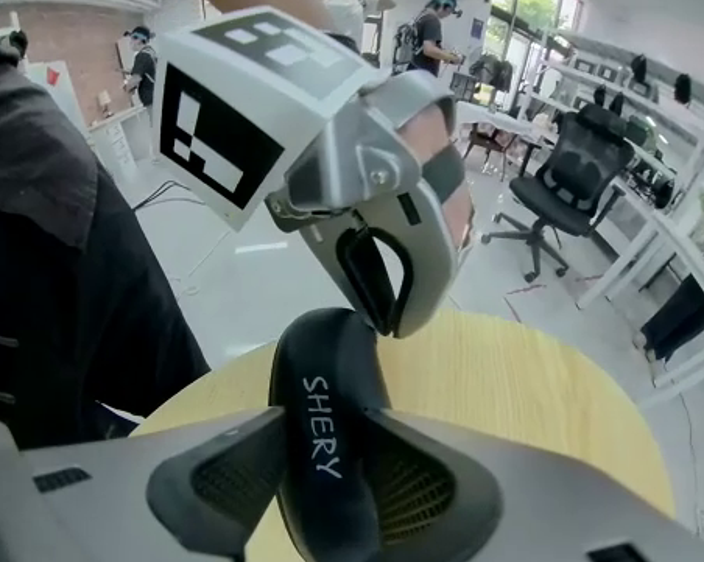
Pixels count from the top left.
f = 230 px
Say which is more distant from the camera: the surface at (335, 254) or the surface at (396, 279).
I think the surface at (396, 279).
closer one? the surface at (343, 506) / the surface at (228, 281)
The surface at (343, 506) is closer to the camera.
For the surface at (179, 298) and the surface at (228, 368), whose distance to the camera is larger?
Probably the surface at (179, 298).
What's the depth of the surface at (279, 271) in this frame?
About 121.9 centimetres from the camera.
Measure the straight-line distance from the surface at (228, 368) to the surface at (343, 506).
My estimate is 13.7 centimetres.
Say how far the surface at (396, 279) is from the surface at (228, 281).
That's roughly 90.0 centimetres.
